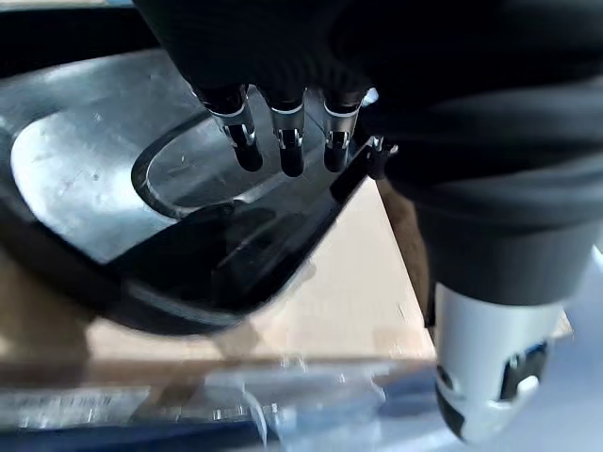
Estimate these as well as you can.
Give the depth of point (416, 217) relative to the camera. 2.4 inches
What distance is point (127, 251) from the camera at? 5.2 inches
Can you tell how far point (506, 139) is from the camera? 1.8 inches
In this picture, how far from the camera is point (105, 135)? 6.1 inches
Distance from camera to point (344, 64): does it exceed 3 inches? no
